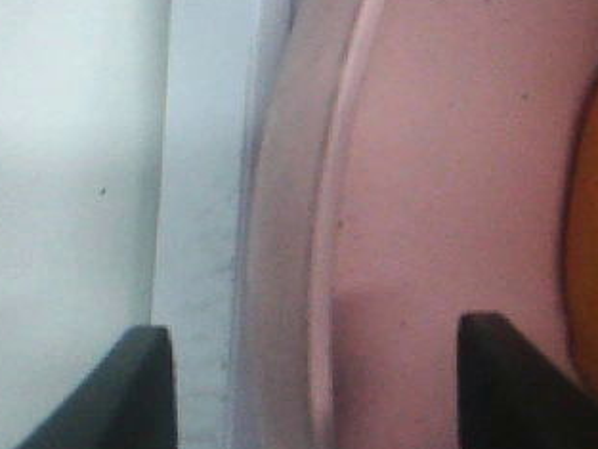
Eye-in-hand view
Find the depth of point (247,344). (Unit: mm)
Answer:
162
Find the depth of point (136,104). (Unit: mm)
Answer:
196
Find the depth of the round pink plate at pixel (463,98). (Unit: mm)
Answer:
183
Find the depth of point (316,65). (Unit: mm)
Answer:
127
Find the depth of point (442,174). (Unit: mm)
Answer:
183
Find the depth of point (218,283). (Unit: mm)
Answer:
161
